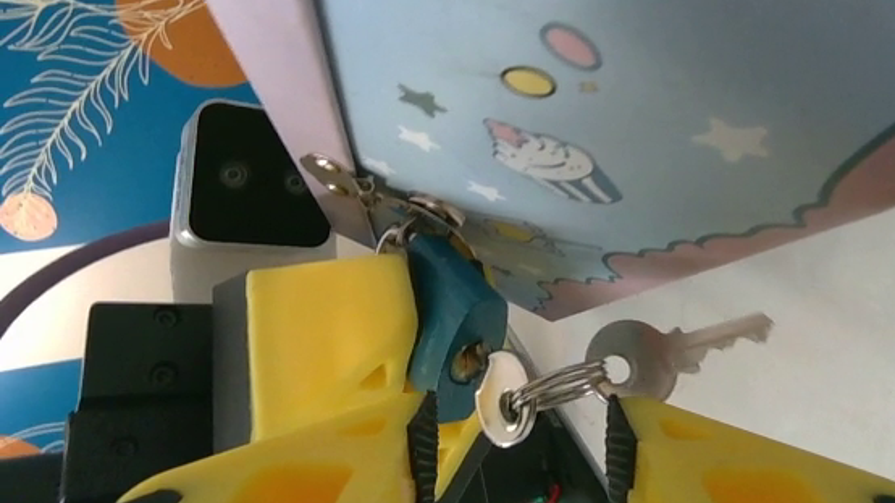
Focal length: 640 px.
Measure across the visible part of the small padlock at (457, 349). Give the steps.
True size ≈ 3.1 cm
Endpoints: (455, 248), (459, 420)
Size in pixels = √((459 - 455)² + (420 - 248)²) = 172 px
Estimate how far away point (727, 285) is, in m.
0.23
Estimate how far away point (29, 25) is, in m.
0.58
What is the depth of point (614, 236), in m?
0.10
